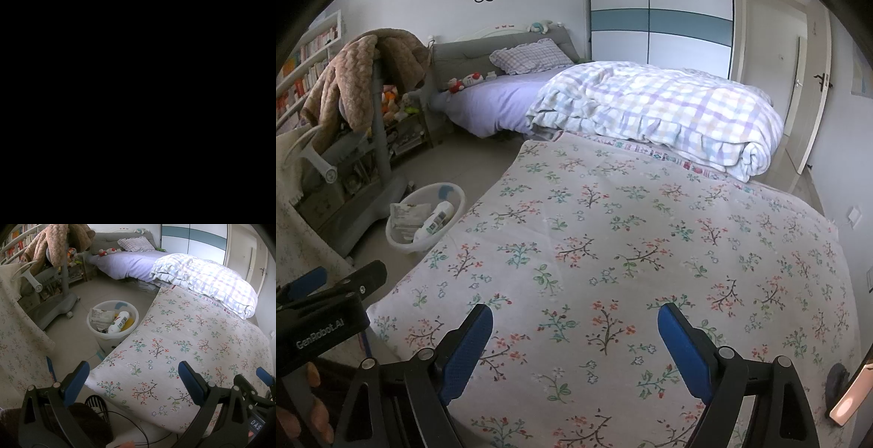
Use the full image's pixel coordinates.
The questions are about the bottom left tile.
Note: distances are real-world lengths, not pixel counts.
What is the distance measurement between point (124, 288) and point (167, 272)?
0.736m

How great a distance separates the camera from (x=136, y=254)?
3.142ft

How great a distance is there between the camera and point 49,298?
1134 millimetres

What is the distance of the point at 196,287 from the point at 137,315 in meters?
0.372

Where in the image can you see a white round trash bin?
(97,329)

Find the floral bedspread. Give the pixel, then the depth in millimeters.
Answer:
[190, 331], 305 millimeters

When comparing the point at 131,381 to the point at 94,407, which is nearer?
the point at 131,381

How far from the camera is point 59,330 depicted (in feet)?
2.431

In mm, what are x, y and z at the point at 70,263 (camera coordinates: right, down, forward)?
(-919, -1002, 1101)

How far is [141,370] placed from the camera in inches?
8.89

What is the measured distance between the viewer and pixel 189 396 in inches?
6.92

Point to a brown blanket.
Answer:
(52,243)

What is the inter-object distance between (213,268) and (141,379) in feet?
2.257

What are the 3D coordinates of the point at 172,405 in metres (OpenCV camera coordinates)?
(0.077, 0.149, 0.168)

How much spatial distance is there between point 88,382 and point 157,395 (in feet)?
0.501

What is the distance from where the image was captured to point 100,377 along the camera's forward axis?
0.212 meters

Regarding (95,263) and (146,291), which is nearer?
(146,291)

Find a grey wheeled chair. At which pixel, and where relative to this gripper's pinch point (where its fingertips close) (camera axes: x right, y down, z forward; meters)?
(57, 298), offset (-0.845, -0.410, 0.773)

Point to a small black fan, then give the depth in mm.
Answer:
[98,405], 387 mm

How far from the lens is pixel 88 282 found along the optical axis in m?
1.413

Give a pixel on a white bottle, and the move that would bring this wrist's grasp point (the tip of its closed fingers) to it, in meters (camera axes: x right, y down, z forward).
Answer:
(119, 324), offset (-0.048, -0.062, 0.222)

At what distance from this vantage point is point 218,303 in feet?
1.347
